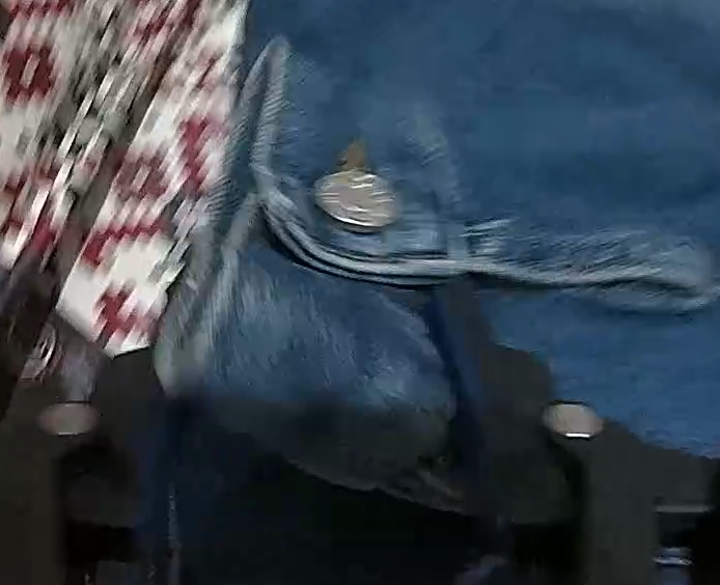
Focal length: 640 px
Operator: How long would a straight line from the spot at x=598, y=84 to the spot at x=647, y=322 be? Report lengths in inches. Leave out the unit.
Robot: 2.8
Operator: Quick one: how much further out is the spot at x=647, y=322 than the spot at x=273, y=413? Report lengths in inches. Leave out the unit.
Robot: 1.6
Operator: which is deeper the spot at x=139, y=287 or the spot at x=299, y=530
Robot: spot at x=139, y=287
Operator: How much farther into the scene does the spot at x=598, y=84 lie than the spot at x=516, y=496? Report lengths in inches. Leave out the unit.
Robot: 3.8
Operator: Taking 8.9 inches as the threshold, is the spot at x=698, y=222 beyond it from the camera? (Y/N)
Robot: N.
